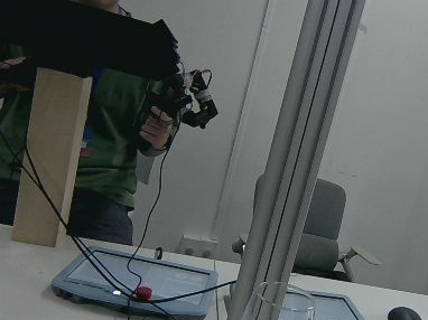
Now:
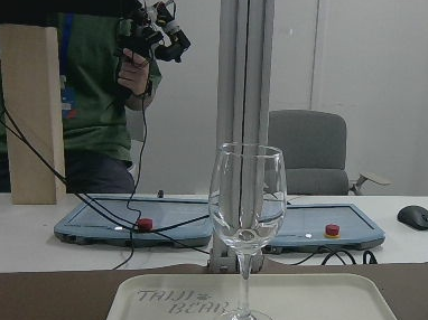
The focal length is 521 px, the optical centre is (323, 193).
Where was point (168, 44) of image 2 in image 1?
[197, 110]
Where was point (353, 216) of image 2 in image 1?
[347, 312]
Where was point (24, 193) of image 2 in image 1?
[25, 231]
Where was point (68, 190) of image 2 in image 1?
[68, 232]
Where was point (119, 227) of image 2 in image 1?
[117, 292]
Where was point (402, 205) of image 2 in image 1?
[394, 303]
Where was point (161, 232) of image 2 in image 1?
[159, 304]
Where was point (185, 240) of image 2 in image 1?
[180, 315]
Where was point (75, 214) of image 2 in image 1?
[74, 267]
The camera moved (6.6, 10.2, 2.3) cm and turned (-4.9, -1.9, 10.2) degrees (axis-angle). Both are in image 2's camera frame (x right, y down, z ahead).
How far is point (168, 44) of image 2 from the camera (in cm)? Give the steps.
In image 1: (197, 110)
Lens distortion: small
With the camera's turn undone = (197, 110) rotated by (4.9, 1.9, -10.2) degrees = (197, 87)
Parallax in y = 87 − 44 = 43 px
Pixels from centre = 87 − 193 = -106 px
Depth = (focal length × move down − pixels from centre × move ahead) ÷ parallax = (521 × 10.2 − (-106) × 2.3) ÷ 43 = (5314.2 − (-243.8)) ÷ 43 = 5558 ÷ 43 = 129.3 cm
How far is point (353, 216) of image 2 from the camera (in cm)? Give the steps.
In image 1: (347, 312)
Lens distortion: small
With the camera's turn undone = (347, 312) rotated by (4.9, 1.9, -10.2) degrees = (380, 259)
Parallax in y = 259 − 216 = 43 px
Pixels from centre = 259 − 193 = 66 px
Depth = (focal length × move down − pixels from centre × move ahead) ÷ parallax = (521 × 10.2 − 66 × 2.3) ÷ 43 = (5314.2 − 151.8) ÷ 43 = 5162.4 ÷ 43 = 120.1 cm
